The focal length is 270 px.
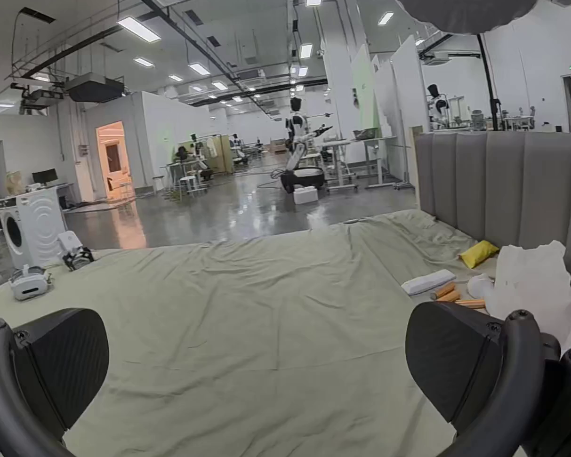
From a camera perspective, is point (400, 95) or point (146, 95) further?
point (146, 95)

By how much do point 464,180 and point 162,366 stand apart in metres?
0.988

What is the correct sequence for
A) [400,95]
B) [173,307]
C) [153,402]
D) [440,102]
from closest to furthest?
1. [153,402]
2. [173,307]
3. [400,95]
4. [440,102]

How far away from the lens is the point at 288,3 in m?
4.556

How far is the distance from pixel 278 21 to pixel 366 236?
23.699ft

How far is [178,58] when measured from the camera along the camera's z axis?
238.36 inches

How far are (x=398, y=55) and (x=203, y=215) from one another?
11.299ft

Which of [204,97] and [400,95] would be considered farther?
[204,97]

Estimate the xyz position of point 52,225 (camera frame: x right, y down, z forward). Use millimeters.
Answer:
(-2449, 101, 2126)

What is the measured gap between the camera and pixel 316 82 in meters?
6.267

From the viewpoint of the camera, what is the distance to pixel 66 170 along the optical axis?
5681 mm

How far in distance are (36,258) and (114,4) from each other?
19.071 feet

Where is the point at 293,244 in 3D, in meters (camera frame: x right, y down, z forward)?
(0.034, 0.066, 1.067)

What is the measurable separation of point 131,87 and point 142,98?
2.950ft

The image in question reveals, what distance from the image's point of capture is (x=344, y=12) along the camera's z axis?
4737 mm

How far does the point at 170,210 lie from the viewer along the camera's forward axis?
4473 mm

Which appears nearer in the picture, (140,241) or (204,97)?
(140,241)

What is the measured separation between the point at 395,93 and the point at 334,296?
3.322 metres

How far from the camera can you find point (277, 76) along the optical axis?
6.614 metres

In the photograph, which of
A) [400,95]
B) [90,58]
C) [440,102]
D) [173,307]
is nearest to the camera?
[173,307]

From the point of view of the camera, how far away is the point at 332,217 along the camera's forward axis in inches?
113.11

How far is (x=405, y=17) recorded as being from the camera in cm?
549.1

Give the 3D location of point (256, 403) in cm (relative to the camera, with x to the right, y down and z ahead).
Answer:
(-4.2, 30.5, 40.5)
